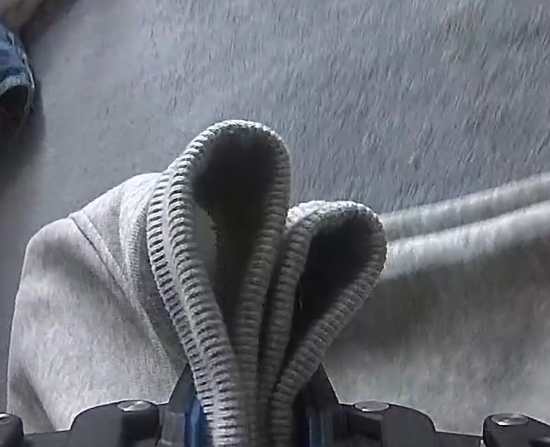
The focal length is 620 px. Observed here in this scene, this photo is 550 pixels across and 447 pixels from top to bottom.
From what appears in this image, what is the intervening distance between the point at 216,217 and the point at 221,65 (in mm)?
243

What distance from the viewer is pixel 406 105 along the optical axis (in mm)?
262

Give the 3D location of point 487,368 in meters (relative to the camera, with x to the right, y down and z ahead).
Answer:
(0.069, 0.046, 0.195)

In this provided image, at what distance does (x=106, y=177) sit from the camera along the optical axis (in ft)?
1.256

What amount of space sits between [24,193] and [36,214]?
0.033 meters

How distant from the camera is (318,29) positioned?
30.9cm

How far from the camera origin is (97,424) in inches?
3.56

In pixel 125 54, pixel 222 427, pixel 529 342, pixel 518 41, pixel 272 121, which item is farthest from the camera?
pixel 125 54

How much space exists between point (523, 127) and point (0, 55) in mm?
412

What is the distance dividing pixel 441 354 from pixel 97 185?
25.4 cm

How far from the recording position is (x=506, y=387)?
19.0cm

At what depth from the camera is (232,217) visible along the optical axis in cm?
12.1

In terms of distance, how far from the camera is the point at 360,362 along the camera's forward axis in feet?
0.728

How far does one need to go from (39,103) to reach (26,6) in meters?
0.136

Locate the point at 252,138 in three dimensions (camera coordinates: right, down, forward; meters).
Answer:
(-0.004, -0.016, 0.117)

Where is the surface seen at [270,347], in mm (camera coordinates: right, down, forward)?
(-1, 23, 117)

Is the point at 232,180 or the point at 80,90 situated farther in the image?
the point at 80,90

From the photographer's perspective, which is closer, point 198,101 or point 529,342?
point 529,342

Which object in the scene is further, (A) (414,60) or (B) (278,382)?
(A) (414,60)

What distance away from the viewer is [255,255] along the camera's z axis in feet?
0.387

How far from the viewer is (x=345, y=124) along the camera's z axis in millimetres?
279

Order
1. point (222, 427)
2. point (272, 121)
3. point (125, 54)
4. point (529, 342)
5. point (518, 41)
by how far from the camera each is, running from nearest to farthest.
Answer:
point (222, 427), point (529, 342), point (518, 41), point (272, 121), point (125, 54)

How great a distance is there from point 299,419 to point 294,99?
212 millimetres
